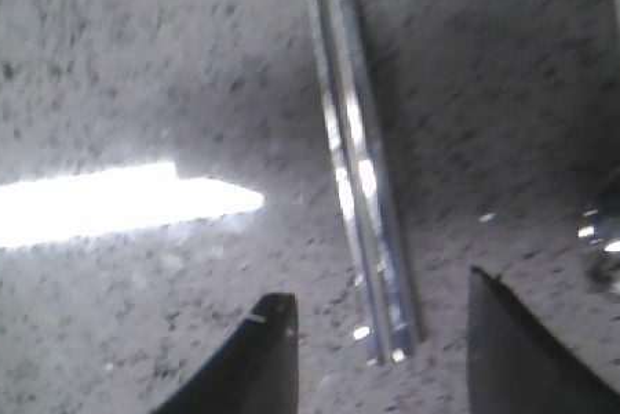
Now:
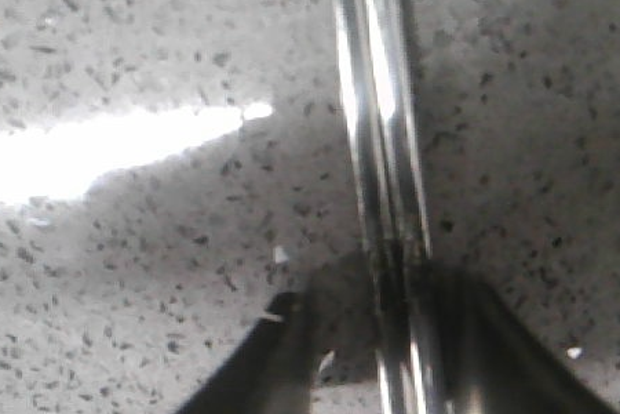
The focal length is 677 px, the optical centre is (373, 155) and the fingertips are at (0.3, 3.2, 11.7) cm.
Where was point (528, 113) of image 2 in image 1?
[438, 44]
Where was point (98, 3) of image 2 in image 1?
out of view
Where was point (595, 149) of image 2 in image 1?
[486, 68]
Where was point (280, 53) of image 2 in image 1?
[269, 4]
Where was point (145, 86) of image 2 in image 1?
[180, 28]
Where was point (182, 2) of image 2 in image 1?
out of view
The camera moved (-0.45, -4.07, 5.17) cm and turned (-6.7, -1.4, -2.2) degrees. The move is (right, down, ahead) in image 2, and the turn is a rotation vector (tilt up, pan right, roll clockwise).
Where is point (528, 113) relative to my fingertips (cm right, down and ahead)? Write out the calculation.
In image 1: (438, 44)
Lens distortion: small
With the camera's turn undone = (438, 44) rotated by (6.7, 1.4, 2.2) degrees = (463, -37)
Disparity in y = -37 - 113 = -150 px
Pixels from centre = -37 - 155 = -192 px
Depth = (focal length * move down - pixels from centre * move ahead) / disparity = (677 * (-4.07) - (-192) * 5.17) / (-150) = (-2755.39 - (-992.64)) / (-150) = -1762.75 / (-150) = 11.8 cm
Right of the camera = (x - centre x) * depth / focal length = (528 - 373) * 11.8 / 677 = 2.7 cm
Down from the camera = (y - centre y) * depth / focal length = (113 - 155) * 11.8 / 677 = -0.7 cm
Offset = (right, down, depth) - fingertips = (2.7, -0.7, 11.8) - (0.3, 3.2, 11.7) = (2.4, -3.9, 0.1) cm
Between the fingers? no
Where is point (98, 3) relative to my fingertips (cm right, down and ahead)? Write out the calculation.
In image 1: out of view, so can't triangulate
Depth by eye: about 11.0 cm
Right of the camera = (x - centre x) * depth / focal length = (98 - 373) * 11.0 / 677 = -4.5 cm
Down from the camera = (y - centre y) * depth / focal length = (3 - 155) * 11.0 / 677 = -2.5 cm
Offset = (right, down, depth) - fingertips = (-4.5, -2.5, 11.0) - (0.3, 3.2, 11.7) = (-4.8, -5.7, -0.7) cm
Between the fingers? no
